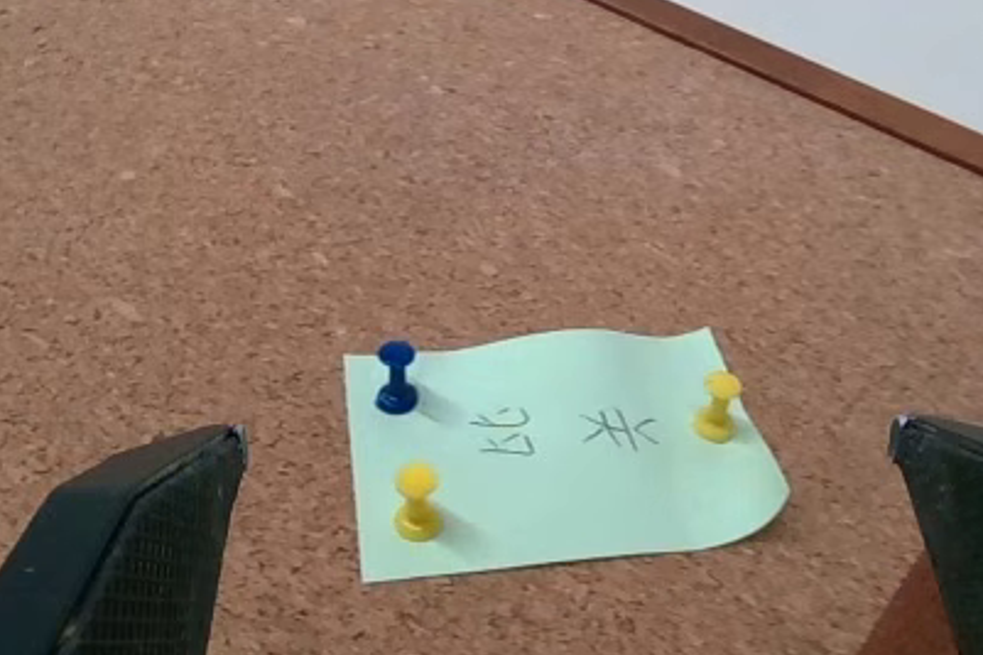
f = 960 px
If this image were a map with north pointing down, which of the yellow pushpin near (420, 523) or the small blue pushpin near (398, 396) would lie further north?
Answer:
the yellow pushpin
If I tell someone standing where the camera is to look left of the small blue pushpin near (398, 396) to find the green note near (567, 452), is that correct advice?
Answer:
no
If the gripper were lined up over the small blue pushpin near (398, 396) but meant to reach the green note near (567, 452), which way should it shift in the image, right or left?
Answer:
right
